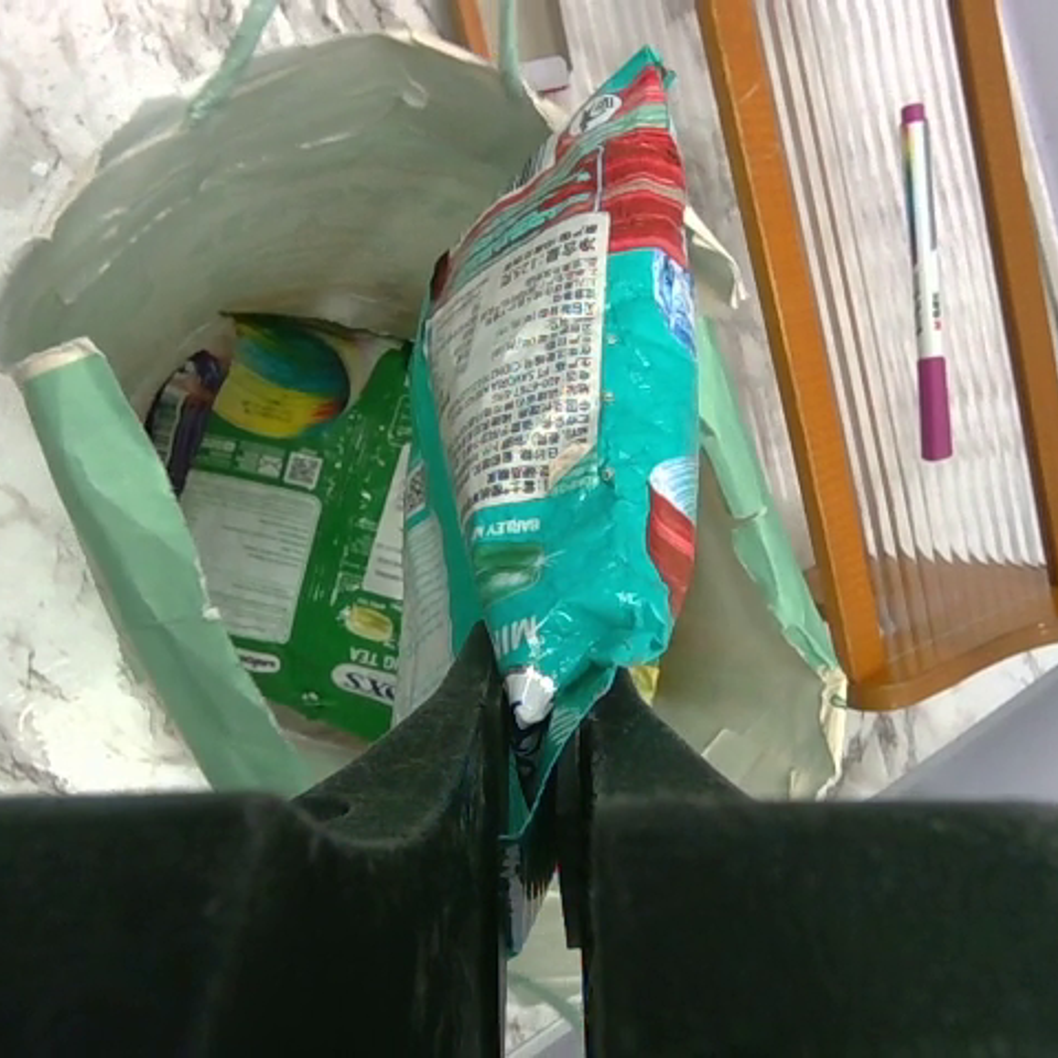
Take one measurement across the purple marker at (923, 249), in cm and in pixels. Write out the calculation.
Real size ≈ 14.0 cm
Opposite edges: (914, 104), (938, 460)
Apparent size = sqrt((938 - 914)^2 + (460 - 104)^2) = 357 px
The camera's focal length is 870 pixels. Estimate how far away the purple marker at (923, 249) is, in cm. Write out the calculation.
Depth = focal length * real size / apparent size = 870 * 14.0 / 357 = 34.1 cm
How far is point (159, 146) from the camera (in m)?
0.164
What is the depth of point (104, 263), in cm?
19.3
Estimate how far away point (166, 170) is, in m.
0.178
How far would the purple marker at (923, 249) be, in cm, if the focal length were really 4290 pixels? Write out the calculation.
Depth = focal length * real size / apparent size = 4290 * 14.0 / 357 = 168.2 cm
